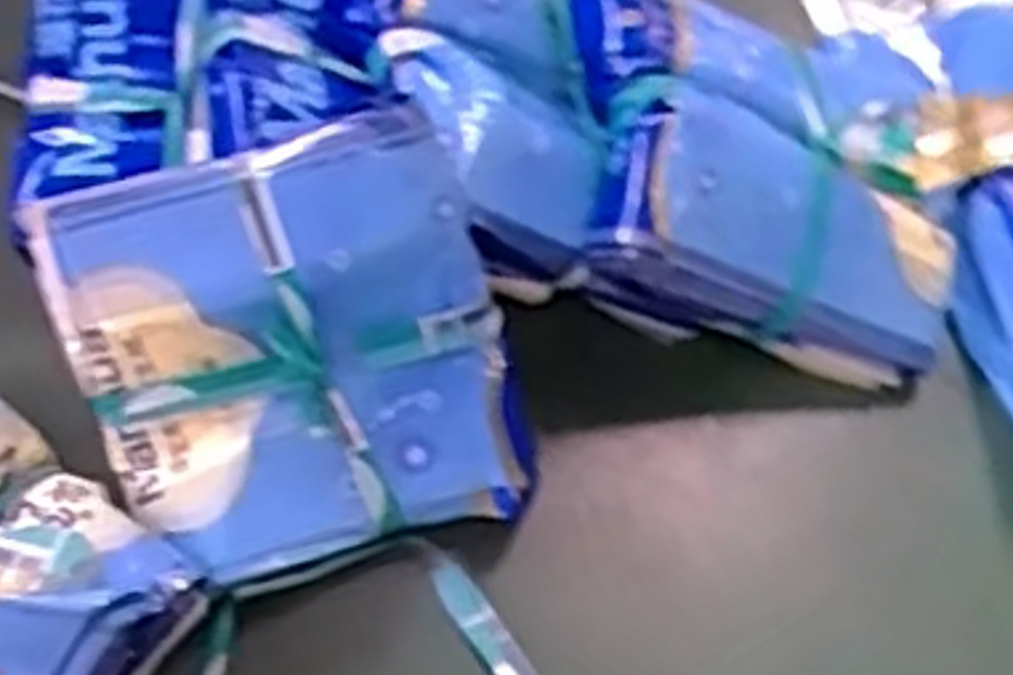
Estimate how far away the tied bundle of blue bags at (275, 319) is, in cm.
81.2
